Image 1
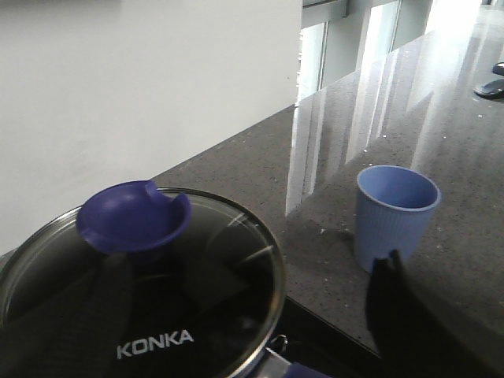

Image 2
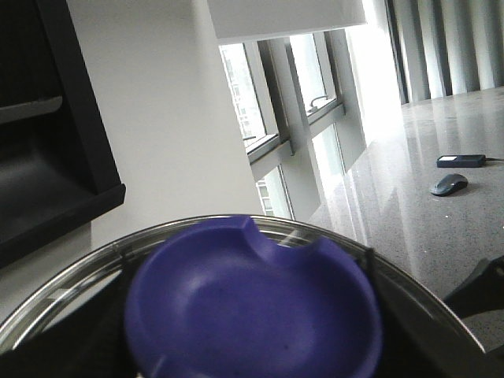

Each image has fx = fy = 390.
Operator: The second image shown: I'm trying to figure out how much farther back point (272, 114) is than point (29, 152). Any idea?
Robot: 124.1 cm behind.
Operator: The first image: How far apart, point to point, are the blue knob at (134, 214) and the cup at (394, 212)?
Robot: Best guess: 26.1 cm.
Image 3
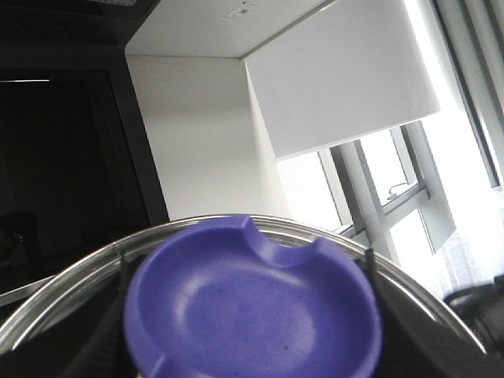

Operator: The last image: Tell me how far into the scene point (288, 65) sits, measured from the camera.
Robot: About 118.8 cm from the camera.
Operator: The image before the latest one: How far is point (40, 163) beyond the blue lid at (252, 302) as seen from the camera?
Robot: Point (40, 163) is 31.4 cm farther back.
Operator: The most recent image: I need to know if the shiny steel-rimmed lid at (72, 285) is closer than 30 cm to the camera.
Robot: Yes
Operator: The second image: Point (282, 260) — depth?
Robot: The camera is 9.4 cm from point (282, 260).
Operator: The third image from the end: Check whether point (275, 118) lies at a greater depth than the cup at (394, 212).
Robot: Yes
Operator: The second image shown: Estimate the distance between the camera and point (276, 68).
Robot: Close to 159.6 cm.
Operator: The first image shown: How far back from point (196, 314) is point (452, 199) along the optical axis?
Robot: 35.1 cm, approximately.
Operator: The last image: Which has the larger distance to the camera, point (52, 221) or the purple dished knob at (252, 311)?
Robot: Point (52, 221) is the more distant one.
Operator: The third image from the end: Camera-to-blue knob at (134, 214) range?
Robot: The blue knob at (134, 214) sits about 23.3 cm away.
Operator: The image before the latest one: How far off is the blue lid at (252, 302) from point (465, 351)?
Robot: ~4.2 cm
